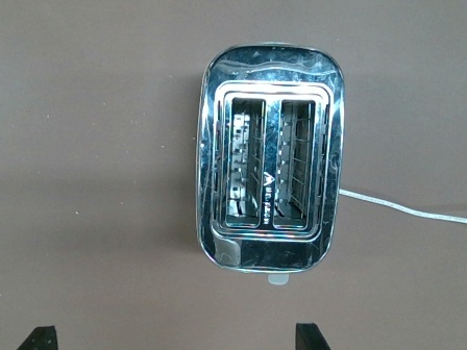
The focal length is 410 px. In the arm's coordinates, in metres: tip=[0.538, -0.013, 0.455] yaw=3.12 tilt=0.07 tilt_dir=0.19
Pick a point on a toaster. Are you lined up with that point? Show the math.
Toaster: pixel (272, 175)
Spot straight below the gripper: (208, 205)
Gap right in the image ≈ 0.069 m
Gap up in the image ≈ 0.033 m
Image right, in the arm's axes = (cos(yaw), sin(yaw)) = (cos(3.12), sin(3.12)) = (-1.000, 0.022)
Image up, in the arm's axes = (-sin(yaw), cos(yaw)) = (-0.022, -1.000)
Move = gap right * image right + gap up * image up = 0.069 * (-1.000, 0.022) + 0.033 * (-0.022, -1.000) = (-0.070, -0.031) m
New position = tip + move = (0.538, -0.013) + (-0.070, -0.031) = (0.468, -0.044) m
Length of the move = sqrt((-0.070)^2 + (-0.031)^2) = 0.077 m
Lined up (within 0.02 m)? 0.077 >= 0.02, so no
